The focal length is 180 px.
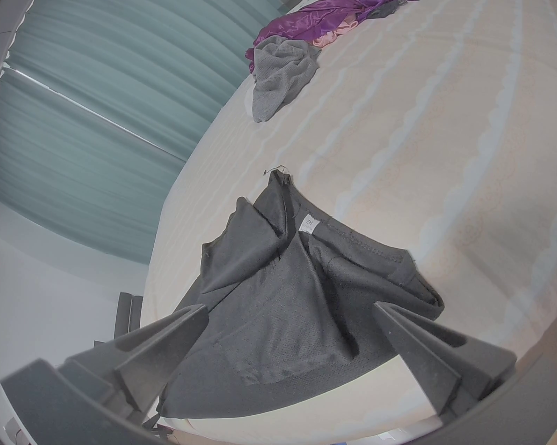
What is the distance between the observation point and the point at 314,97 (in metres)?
0.27

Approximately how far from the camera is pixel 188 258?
0.41 m

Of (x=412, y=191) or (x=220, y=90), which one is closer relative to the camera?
(x=412, y=191)

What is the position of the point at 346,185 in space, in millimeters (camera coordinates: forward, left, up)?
(168, -66, 36)

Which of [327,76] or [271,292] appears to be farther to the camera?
[327,76]

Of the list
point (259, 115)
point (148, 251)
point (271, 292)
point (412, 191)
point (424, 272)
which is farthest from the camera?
point (148, 251)

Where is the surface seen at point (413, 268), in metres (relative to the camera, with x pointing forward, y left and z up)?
(0.101, -0.089, -0.031)

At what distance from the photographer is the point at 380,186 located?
142 mm

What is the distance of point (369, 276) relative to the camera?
11.7 cm

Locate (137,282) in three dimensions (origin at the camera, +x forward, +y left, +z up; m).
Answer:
(2.028, 1.900, -0.809)

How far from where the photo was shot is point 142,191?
61.86 inches

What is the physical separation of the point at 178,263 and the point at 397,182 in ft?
1.71

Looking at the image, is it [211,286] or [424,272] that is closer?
[424,272]

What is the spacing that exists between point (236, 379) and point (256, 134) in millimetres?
430

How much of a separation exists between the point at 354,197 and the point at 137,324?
8.297 ft

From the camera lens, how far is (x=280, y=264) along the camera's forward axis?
7.20 inches

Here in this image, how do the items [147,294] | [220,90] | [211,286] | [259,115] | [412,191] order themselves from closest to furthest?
[412,191] < [211,286] < [259,115] < [147,294] < [220,90]

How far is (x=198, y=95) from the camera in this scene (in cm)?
121.0

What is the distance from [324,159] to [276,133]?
155 mm

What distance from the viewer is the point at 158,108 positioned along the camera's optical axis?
1160mm

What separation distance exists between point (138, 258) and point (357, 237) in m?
2.90

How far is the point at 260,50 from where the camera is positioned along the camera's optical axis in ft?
0.96

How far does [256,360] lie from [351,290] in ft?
0.38
